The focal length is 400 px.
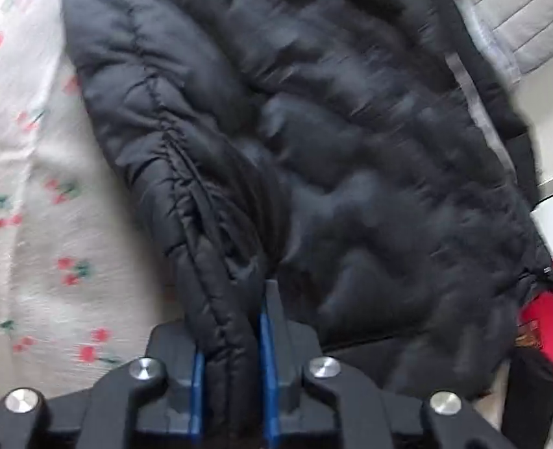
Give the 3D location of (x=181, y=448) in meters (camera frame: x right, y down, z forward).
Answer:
(-0.018, 0.047, 0.072)

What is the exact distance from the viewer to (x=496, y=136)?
72.5 cm

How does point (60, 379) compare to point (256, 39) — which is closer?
point (60, 379)

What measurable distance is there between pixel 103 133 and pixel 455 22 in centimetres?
91.3

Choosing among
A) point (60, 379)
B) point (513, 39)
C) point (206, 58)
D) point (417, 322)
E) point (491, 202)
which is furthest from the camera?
point (513, 39)

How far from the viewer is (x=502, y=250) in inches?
14.81

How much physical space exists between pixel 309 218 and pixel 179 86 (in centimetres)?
8.9

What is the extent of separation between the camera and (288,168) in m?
0.200

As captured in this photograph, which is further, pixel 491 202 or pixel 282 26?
pixel 491 202

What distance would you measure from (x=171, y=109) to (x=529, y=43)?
1.856m

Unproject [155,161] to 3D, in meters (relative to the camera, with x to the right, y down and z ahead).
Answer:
(-0.037, -0.019, 0.119)

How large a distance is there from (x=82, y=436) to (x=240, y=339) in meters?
0.048

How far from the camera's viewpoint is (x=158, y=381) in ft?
0.260

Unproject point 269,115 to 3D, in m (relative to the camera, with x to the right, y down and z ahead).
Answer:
(-0.003, -0.056, 0.201)

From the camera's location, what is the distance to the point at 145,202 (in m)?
0.112

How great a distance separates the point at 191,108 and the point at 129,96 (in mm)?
25

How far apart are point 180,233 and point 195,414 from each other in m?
0.050

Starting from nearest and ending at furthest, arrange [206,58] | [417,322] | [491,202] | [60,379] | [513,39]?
[60,379] < [206,58] < [417,322] < [491,202] < [513,39]

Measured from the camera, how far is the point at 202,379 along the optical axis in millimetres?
85

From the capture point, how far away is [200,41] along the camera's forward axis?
0.564 ft

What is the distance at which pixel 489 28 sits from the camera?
4.677ft

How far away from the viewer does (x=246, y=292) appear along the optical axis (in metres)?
0.112

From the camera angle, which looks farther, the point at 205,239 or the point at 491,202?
the point at 491,202
